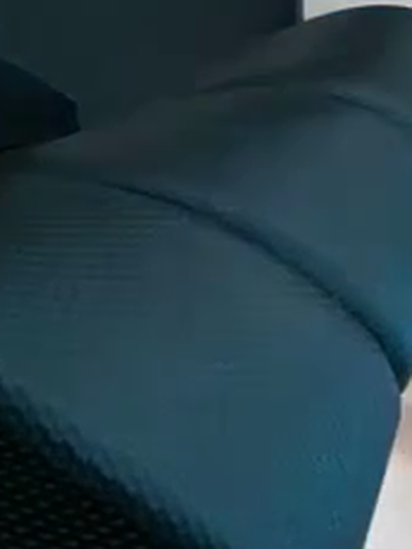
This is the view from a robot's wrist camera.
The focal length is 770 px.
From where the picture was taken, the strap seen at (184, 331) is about 7.8 centimetres away.
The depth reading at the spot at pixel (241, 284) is 8.4 centimetres.
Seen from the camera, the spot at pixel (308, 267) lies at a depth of 8.9 centimetres.
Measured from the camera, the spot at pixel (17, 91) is 8.3 centimetres away.
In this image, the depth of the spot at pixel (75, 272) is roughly 7.6 centimetres.
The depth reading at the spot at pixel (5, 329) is 7.0 centimetres.
